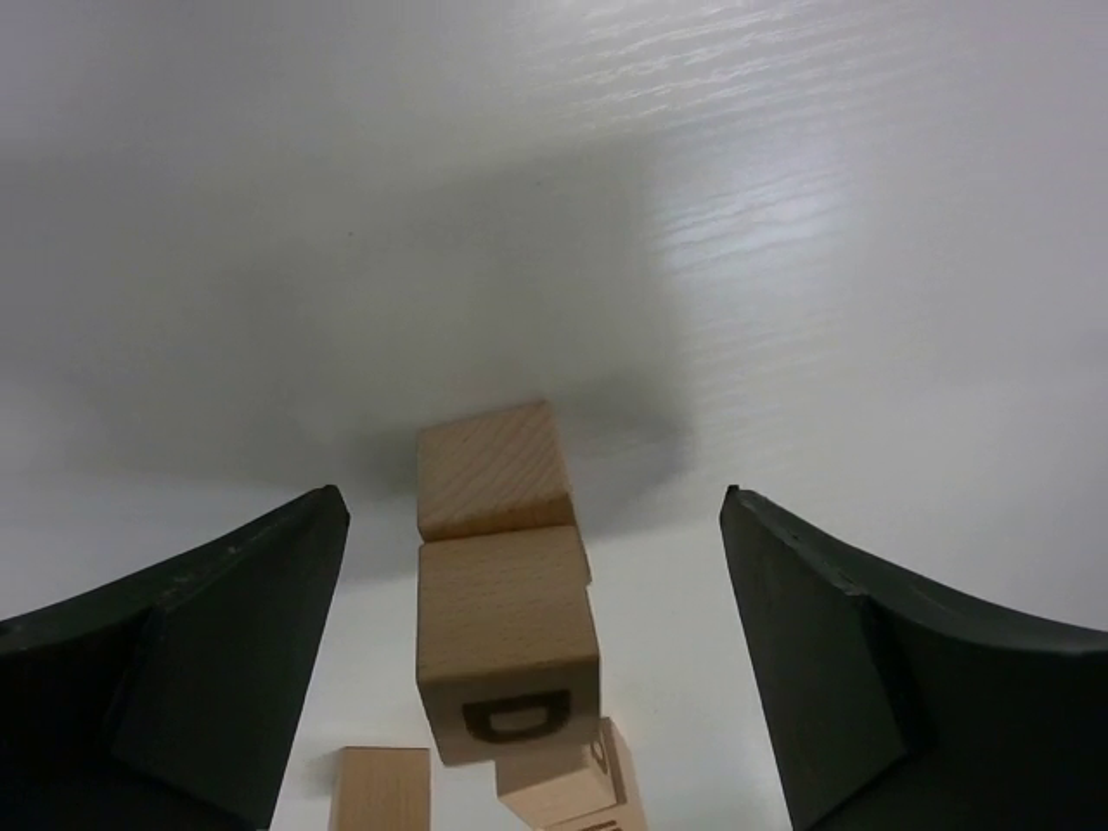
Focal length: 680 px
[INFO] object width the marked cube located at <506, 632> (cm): 2.9
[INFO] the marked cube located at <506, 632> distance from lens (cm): 11.3
